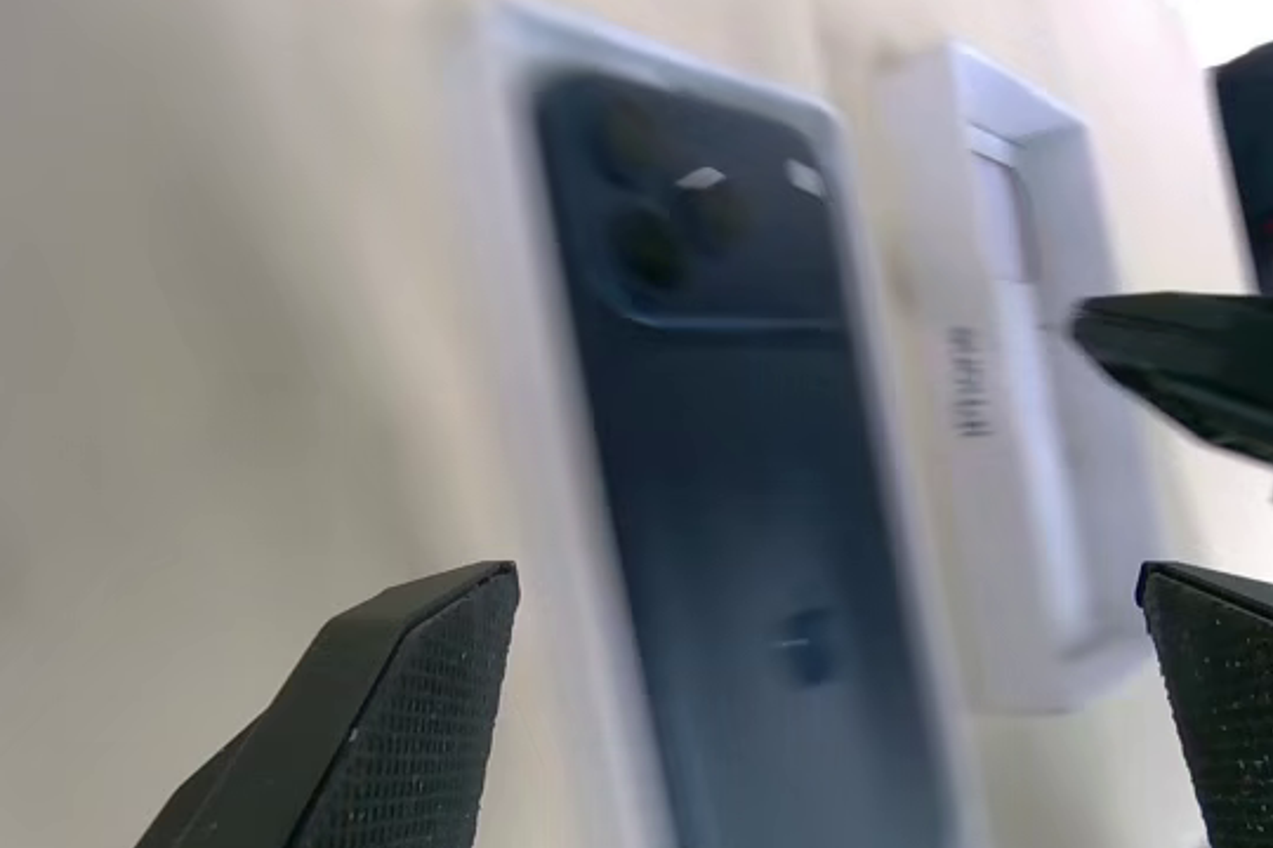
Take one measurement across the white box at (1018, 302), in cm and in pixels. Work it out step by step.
Physical size: about 19.5 cm
Edges: (984, 58), (1076, 707)
Apparent size = sqrt((1076 - 984)^2 + (707 - 58)^2) = 655 px
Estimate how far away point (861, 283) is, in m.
0.219
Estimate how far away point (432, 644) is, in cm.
8.0
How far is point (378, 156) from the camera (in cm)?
14.4
